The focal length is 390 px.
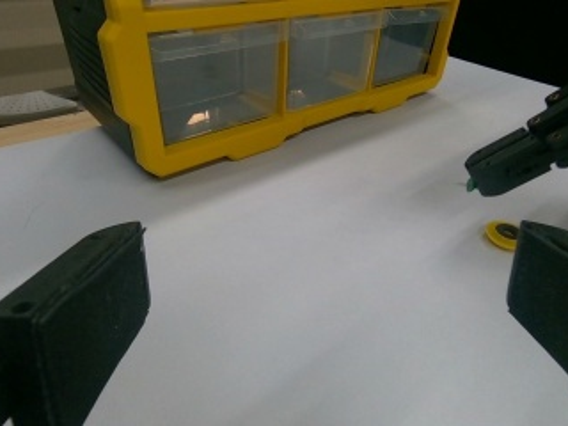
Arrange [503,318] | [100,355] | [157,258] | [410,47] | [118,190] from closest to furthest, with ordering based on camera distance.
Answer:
1. [100,355]
2. [503,318]
3. [157,258]
4. [118,190]
5. [410,47]

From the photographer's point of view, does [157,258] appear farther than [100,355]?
Yes

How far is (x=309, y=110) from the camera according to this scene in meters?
0.37

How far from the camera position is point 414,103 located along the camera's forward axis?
46.7 cm

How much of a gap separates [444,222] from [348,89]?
7.52 inches

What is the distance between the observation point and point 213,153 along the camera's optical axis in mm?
314

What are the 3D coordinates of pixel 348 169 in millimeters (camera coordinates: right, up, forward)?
(56, 38, 333)

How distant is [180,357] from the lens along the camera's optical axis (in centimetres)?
18.4

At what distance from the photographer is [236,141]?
0.32 meters

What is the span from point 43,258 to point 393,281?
21.1cm

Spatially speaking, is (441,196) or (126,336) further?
(441,196)

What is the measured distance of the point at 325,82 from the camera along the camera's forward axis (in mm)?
378

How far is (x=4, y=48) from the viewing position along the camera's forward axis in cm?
106.1

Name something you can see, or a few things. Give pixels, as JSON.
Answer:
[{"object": "small yellow ring", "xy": [501, 235]}]

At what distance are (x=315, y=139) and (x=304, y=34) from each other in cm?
9.7

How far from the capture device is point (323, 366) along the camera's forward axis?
0.18 meters

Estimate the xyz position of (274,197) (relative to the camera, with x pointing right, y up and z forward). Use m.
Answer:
(-0.007, 0.011, 0.294)

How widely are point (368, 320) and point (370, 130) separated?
0.803 ft
